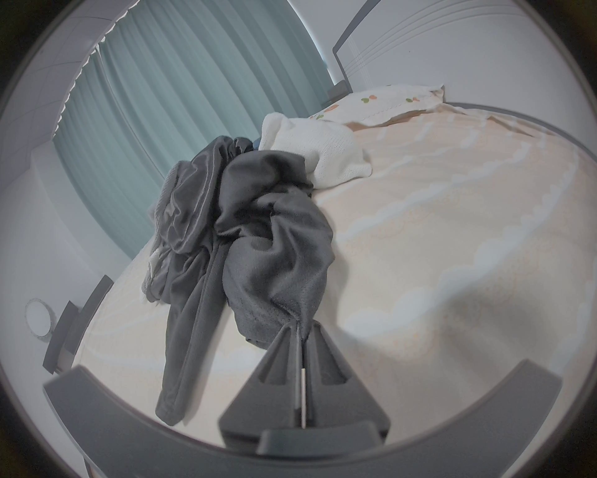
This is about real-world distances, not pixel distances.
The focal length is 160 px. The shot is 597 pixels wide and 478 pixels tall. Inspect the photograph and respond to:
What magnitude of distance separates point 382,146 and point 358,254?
0.241 metres

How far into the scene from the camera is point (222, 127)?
107.9 cm

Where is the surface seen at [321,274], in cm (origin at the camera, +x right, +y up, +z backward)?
(1.6, -2.3, -10.4)

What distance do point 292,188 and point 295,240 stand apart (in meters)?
0.085

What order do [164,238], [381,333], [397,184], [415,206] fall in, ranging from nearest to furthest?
[381,333] < [415,206] < [397,184] < [164,238]

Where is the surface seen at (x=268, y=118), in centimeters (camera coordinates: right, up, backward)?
(-4.1, 16.6, -18.9)

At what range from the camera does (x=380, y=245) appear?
109 mm

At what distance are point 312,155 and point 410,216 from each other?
13.3 centimetres

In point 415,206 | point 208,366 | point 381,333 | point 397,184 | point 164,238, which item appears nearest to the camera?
point 381,333

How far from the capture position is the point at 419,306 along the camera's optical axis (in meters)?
0.068

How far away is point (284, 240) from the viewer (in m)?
0.130

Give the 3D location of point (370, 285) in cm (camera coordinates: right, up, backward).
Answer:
(4.5, -2.8, -9.2)

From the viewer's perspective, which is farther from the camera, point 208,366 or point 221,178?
point 221,178

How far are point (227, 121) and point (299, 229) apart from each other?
56.49 inches

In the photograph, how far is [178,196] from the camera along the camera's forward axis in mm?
158

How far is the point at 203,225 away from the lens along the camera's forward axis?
0.160 metres

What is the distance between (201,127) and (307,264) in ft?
5.125

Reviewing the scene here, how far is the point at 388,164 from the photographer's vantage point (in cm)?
18.8

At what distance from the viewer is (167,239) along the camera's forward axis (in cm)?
16.9

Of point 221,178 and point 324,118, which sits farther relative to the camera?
point 324,118

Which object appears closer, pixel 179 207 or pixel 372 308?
pixel 372 308

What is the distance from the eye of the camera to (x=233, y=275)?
4.69 inches

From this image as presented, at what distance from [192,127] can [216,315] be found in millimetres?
1584
